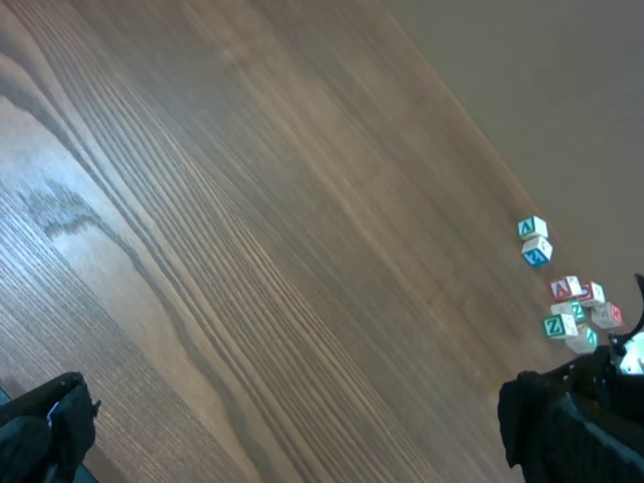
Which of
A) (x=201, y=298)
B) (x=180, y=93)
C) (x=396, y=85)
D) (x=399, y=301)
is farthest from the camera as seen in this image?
(x=396, y=85)

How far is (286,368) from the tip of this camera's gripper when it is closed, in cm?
32.1

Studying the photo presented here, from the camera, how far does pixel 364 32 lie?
67.7cm

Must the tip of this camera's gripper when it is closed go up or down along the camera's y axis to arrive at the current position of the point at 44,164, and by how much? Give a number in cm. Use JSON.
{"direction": "up", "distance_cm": 9.8}

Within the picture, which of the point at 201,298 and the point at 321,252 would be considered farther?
the point at 321,252

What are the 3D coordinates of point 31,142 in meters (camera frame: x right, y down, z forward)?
(-0.244, -0.083, 0.353)

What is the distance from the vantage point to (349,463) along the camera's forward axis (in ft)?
1.321

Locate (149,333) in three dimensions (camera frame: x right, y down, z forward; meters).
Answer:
(-0.141, 0.075, 0.349)

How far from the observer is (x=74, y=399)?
3.47 inches

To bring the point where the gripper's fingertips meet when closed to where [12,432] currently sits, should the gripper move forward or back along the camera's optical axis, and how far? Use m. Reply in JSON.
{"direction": "back", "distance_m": 0.026}

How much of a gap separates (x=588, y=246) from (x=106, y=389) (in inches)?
30.35

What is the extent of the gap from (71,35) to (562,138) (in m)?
0.682

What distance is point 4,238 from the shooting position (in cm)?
31.8

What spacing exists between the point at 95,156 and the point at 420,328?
0.386 meters

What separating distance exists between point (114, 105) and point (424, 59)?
0.532 m

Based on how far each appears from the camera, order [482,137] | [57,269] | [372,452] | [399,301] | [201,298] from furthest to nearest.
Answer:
[482,137], [399,301], [372,452], [201,298], [57,269]

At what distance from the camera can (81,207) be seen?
35.6cm

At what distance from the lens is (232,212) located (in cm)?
43.3

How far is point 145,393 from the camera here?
332mm

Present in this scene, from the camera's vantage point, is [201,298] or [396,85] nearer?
[201,298]

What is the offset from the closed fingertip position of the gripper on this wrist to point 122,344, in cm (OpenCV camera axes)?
(-15.2, 4.7, 24.1)

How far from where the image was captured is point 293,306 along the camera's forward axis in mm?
431

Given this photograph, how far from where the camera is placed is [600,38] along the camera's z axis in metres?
0.600

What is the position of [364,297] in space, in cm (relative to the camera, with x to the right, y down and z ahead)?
(4.6, 6.1, 48.3)

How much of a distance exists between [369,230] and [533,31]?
0.398 metres

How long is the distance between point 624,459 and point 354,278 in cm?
42.3

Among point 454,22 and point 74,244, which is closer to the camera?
point 74,244
